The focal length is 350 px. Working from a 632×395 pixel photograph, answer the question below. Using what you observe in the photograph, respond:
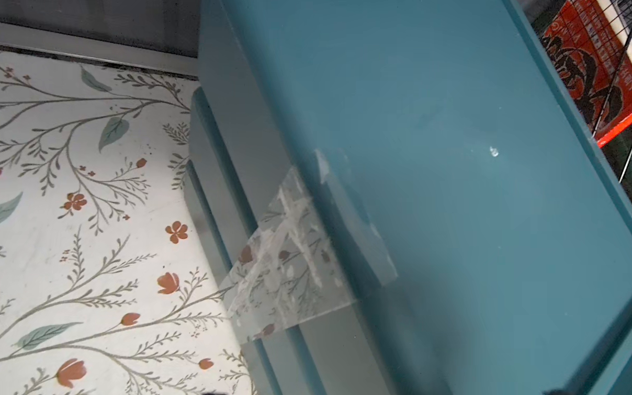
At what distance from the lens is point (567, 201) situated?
156 millimetres

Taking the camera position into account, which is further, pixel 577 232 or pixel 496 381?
pixel 577 232

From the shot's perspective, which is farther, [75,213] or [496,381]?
[75,213]

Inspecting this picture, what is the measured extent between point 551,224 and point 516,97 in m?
0.067

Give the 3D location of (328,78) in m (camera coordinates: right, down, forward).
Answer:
(0.006, -0.041, 0.132)

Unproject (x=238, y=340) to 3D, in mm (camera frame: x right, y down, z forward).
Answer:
(-59, 107, 290)

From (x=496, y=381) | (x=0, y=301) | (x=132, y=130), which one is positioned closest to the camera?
(x=496, y=381)

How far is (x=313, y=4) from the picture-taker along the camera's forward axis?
0.469ft

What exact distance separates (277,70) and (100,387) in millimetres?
247

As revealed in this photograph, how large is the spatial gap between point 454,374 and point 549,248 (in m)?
0.076

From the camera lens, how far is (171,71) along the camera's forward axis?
1.229ft

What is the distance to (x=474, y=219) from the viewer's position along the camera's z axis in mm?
131

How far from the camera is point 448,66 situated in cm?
16.1

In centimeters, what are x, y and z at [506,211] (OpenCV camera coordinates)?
(8.2, 0.6, 13.9)

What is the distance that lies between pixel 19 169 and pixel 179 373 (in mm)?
181

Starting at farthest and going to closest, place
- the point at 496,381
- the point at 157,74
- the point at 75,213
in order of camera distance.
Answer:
1. the point at 157,74
2. the point at 75,213
3. the point at 496,381

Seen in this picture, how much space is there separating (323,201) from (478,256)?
0.208ft

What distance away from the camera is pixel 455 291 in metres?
0.116

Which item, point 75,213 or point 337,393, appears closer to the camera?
point 337,393

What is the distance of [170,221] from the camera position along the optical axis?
316 millimetres

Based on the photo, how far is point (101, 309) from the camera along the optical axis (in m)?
0.279

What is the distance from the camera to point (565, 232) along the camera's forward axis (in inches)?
5.78

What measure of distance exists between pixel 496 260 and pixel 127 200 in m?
0.285
